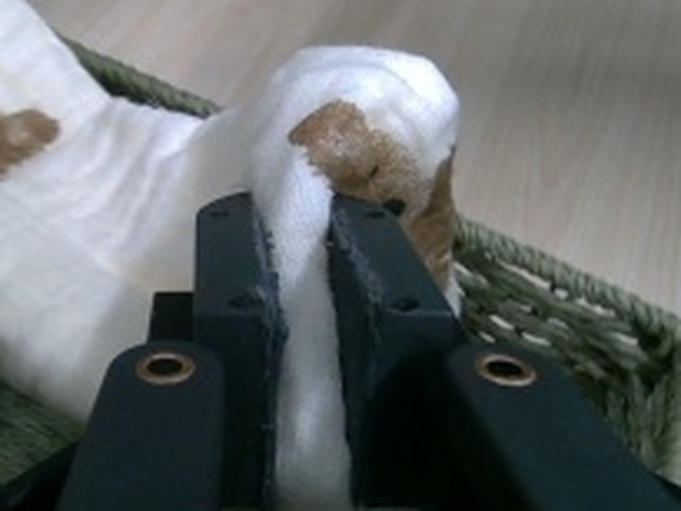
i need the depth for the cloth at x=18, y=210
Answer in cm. Around 12.3 centimetres.
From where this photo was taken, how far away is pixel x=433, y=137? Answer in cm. Roughly 12.1 centimetres from the viewpoint.
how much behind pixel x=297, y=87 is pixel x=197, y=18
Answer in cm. The gap is 24.8 centimetres.
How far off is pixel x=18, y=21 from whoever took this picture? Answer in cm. The camera is 15.6 centimetres from pixel x=18, y=21.
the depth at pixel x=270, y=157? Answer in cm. Roughly 10.9 centimetres.
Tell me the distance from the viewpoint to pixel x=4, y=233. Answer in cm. Roughly 12.1 centimetres.
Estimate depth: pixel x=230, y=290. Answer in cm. Close to 8.1 centimetres.
